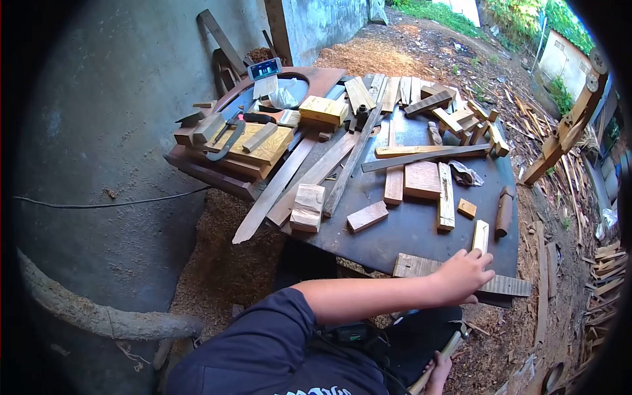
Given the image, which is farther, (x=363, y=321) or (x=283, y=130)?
(x=283, y=130)

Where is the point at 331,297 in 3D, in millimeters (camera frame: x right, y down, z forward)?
(10, 143, 278)

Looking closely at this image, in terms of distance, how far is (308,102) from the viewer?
0.57m

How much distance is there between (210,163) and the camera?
1.682ft

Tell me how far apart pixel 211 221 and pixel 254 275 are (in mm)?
422

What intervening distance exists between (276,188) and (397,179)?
0.988 ft

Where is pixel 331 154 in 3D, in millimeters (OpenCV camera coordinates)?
(16, -125, 526)

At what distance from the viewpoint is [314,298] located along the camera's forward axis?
0.28m

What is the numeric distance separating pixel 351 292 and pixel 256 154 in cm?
35.9

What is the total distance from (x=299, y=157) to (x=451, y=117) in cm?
44.5

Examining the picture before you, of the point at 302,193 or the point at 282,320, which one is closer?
the point at 282,320

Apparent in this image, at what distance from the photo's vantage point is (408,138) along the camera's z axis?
1.802 ft

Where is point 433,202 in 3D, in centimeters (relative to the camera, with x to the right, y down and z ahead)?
(25.7, 0.1, 43.4)

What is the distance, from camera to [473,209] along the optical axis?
0.41m

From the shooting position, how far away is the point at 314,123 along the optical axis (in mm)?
589

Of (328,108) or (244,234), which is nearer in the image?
(244,234)

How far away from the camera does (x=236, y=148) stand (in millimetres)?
472

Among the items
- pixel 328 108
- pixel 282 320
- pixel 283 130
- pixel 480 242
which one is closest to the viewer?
pixel 282 320

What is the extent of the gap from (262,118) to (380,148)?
36.2 centimetres

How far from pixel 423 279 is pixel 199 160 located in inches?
25.18

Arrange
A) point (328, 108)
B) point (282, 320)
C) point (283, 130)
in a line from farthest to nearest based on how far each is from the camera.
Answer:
point (328, 108)
point (283, 130)
point (282, 320)

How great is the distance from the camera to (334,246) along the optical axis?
0.42m

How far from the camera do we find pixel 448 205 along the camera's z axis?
411 millimetres
